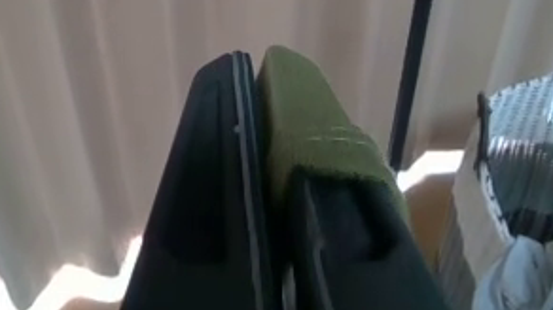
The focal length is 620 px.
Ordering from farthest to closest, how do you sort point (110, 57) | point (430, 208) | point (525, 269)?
point (430, 208) > point (110, 57) > point (525, 269)

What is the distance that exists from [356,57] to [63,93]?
0.58 metres

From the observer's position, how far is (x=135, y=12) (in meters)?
0.95

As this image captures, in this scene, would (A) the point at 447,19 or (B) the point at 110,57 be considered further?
(A) the point at 447,19

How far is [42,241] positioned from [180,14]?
0.53m

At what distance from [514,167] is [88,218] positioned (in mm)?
838

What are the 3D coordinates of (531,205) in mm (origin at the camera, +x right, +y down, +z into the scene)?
(516, 98, 1334)

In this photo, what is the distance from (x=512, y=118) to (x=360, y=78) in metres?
0.29

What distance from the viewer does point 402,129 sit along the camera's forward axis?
3.079ft

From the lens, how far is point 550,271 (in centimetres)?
80.6

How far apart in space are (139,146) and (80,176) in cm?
11.9

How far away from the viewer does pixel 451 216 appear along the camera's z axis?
3.691 feet

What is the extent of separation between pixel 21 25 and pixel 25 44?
0.03 m

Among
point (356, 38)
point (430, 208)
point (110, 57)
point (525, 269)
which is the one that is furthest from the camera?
point (430, 208)

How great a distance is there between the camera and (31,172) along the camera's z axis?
1.06 metres

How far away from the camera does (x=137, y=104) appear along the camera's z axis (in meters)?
1.07

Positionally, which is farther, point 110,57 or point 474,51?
point 474,51

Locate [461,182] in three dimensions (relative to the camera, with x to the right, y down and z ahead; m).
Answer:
(0.305, 0.042, 1.077)

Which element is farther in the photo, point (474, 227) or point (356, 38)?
point (356, 38)

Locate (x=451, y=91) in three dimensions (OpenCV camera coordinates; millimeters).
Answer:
(394, -149, 1445)

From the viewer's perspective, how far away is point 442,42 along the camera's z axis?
4.344ft

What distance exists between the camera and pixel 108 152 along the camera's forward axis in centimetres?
110.4

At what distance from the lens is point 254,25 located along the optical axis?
108.0cm
